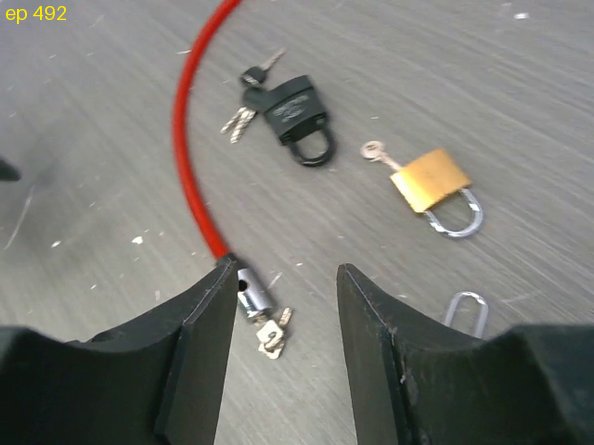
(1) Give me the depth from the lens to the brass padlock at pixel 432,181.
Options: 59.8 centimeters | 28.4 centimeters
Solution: 28.4 centimeters
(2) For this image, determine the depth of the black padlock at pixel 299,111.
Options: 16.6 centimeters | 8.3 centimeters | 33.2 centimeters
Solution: 33.2 centimeters
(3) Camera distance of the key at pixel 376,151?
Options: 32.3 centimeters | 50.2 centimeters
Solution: 32.3 centimeters
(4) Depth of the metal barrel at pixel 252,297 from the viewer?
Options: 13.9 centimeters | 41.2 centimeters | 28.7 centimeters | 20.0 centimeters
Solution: 28.7 centimeters
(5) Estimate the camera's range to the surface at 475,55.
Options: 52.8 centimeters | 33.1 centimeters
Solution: 33.1 centimeters
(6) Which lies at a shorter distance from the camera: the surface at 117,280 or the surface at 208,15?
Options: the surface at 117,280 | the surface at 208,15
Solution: the surface at 117,280
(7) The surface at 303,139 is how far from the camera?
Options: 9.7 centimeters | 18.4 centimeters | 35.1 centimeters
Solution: 35.1 centimeters
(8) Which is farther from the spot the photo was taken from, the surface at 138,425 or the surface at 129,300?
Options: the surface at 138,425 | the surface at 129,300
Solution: the surface at 129,300
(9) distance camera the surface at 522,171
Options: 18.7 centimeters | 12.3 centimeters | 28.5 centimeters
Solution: 28.5 centimeters
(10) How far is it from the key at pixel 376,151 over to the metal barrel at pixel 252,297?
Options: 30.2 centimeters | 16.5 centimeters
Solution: 16.5 centimeters
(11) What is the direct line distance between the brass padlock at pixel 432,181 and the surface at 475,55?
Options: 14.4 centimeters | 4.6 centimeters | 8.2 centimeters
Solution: 14.4 centimeters
